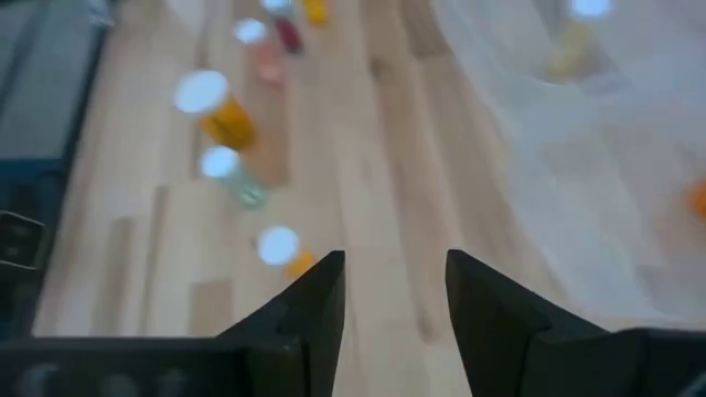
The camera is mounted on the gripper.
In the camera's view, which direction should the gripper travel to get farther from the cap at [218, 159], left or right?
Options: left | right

right

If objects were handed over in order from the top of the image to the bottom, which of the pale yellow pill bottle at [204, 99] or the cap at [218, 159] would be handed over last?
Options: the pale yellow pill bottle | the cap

the cap

